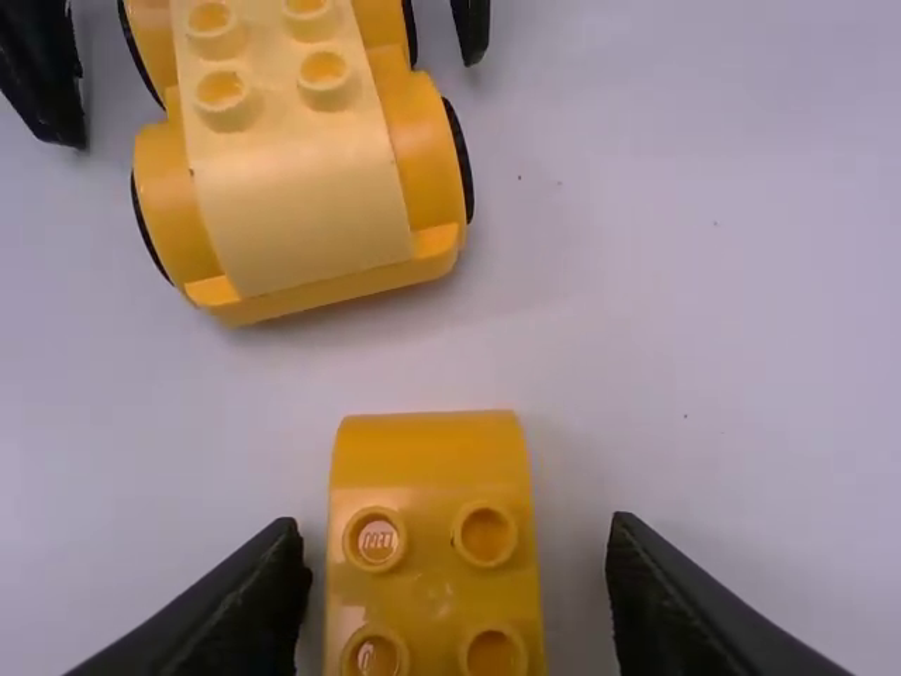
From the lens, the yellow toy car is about 87mm away.
